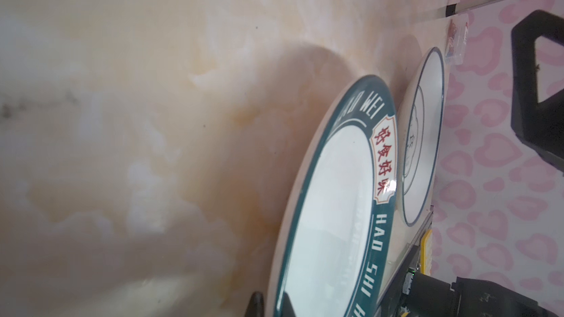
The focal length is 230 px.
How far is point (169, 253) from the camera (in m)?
0.082
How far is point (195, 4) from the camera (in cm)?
7.7
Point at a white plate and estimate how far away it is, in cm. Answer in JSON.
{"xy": [422, 105], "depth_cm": 31.2}
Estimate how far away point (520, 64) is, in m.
0.156
